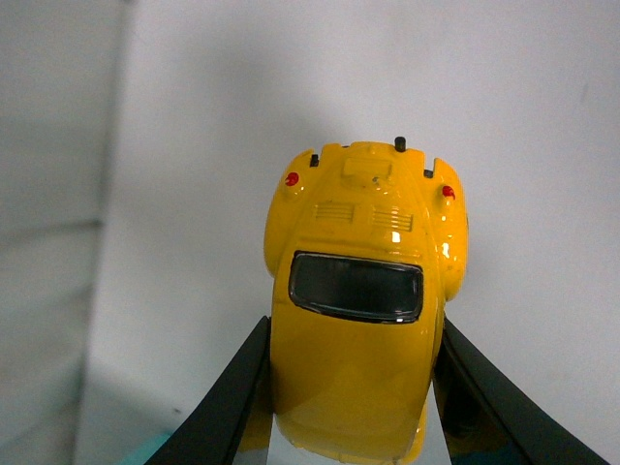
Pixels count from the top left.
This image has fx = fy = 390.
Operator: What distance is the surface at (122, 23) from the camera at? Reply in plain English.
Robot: The camera sees the surface at (122, 23) at a depth of 20.0 centimetres.
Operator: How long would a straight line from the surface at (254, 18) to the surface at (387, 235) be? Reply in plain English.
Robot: The actual distance between the surface at (254, 18) and the surface at (387, 235) is close to 15.9 centimetres.
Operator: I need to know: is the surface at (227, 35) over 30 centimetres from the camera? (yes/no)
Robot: no
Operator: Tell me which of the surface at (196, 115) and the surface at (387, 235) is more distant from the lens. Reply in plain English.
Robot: Ranking the surface at (196, 115) and the surface at (387, 235) by depth, the farther comes out as the surface at (196, 115).
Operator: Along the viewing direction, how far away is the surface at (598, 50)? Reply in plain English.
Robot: The surface at (598, 50) sits 14.5 centimetres from the camera.
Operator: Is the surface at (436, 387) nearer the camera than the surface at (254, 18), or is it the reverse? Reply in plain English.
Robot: Comparing how far the surface at (436, 387) and the surface at (254, 18) are from the camera, the nearer is the surface at (436, 387).
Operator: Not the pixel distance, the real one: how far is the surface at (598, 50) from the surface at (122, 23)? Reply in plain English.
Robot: A string stretched from the surface at (598, 50) to the surface at (122, 23) would measure 21.8 centimetres.
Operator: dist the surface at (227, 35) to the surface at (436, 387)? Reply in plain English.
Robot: The straight-line distance between the surface at (227, 35) and the surface at (436, 387) is 18.6 centimetres.
